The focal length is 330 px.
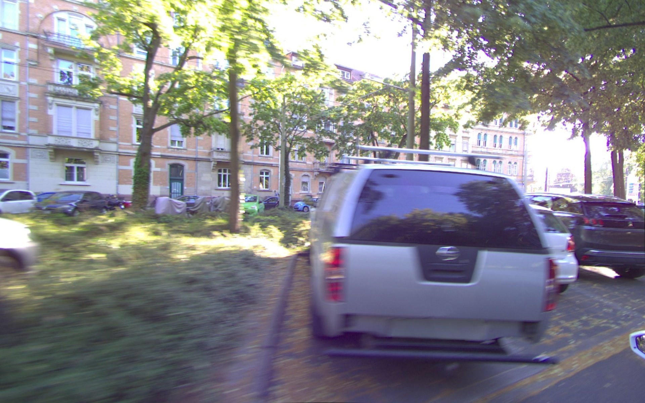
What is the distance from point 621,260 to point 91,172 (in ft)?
111

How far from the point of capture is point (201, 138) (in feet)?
108

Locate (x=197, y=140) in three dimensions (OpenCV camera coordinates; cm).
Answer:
(-1268, -602, 3277)

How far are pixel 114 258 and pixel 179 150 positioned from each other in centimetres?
3039

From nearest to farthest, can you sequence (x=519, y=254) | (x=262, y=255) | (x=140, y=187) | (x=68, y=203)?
(x=519, y=254), (x=262, y=255), (x=68, y=203), (x=140, y=187)

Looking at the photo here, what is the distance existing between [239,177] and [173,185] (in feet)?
91.3

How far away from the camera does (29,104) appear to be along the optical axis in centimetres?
2589

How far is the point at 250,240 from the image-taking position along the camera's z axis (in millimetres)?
6765

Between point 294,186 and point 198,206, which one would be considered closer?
point 198,206

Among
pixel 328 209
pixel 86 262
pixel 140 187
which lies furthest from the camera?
pixel 140 187

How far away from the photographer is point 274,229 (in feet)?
31.1

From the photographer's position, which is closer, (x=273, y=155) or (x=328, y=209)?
(x=328, y=209)

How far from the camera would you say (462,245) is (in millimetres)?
2357

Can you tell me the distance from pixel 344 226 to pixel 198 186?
33292 millimetres

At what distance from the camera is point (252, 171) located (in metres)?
36.1

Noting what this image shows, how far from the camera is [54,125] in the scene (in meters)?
26.1

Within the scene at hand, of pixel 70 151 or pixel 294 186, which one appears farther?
pixel 294 186

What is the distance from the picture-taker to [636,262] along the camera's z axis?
243 inches

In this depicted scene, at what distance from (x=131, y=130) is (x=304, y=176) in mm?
18377

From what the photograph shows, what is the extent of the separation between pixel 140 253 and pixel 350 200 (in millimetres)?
3598

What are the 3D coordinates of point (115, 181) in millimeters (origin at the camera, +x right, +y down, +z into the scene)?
(-18526, -1870, 29232)

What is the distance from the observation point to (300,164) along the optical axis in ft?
129

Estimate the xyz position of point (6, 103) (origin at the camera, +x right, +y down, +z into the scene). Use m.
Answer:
(-24.45, -7.40, 25.41)
